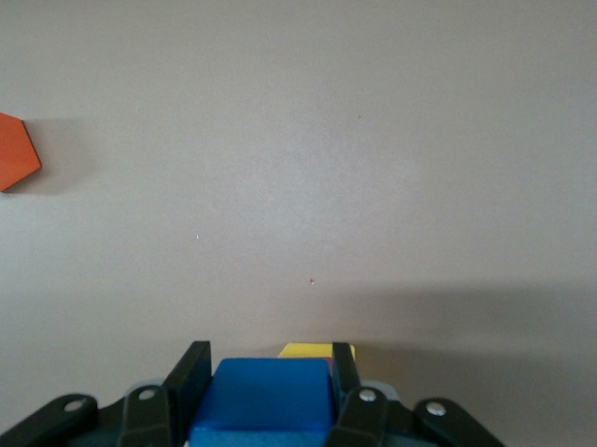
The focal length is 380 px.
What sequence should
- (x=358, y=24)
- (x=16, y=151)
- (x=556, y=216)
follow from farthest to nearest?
(x=16, y=151)
(x=358, y=24)
(x=556, y=216)

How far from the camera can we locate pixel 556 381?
0.243m

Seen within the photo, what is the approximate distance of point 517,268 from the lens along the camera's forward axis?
250 mm

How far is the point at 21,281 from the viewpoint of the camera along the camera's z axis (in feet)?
1.054

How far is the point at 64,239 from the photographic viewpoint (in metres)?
0.314

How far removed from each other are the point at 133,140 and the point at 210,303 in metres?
0.146

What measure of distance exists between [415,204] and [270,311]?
0.431 feet

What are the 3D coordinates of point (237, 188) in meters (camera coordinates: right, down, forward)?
(-0.047, -0.027, 0.288)

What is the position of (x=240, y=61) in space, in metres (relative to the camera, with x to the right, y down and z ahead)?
(-0.045, -0.125, 0.290)

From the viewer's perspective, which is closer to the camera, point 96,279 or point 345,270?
point 345,270

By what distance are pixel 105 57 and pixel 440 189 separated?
0.947ft

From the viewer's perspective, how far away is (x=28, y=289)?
0.320 m

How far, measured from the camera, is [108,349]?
30.4 centimetres

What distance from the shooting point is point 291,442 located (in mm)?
118

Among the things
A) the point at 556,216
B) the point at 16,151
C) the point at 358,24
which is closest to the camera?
the point at 556,216

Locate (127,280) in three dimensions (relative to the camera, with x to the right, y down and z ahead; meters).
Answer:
(-0.138, 0.046, 0.303)

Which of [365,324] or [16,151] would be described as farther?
[16,151]

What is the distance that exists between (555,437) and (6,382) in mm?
428

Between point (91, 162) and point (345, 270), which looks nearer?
point (345, 270)

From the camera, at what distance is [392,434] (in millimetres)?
103

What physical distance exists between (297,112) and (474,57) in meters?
0.129

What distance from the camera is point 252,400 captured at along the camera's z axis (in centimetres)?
13.3

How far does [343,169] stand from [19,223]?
28.2 centimetres
